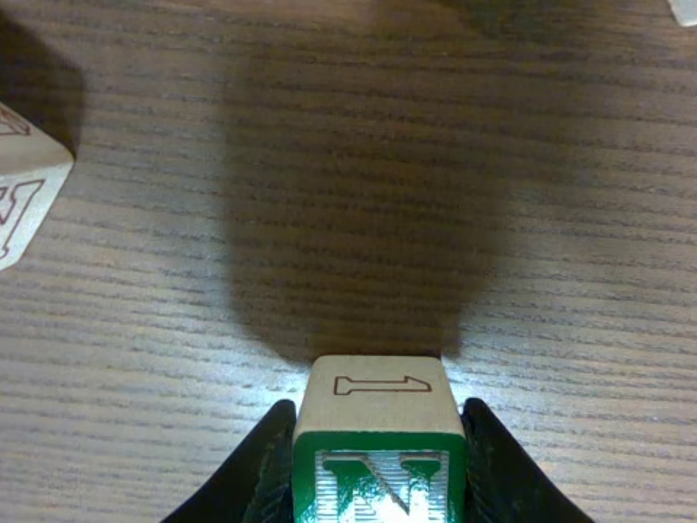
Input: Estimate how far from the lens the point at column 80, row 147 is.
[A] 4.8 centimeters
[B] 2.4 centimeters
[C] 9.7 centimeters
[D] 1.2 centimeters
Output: [C]
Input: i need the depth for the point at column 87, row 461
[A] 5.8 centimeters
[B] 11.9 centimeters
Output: [B]
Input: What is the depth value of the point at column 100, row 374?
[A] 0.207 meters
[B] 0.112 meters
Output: [B]
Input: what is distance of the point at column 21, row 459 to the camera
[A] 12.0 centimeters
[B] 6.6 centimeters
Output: [A]
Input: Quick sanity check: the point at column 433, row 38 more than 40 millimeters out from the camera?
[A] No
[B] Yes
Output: [B]
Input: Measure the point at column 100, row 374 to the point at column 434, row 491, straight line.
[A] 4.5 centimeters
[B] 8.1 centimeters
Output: [B]
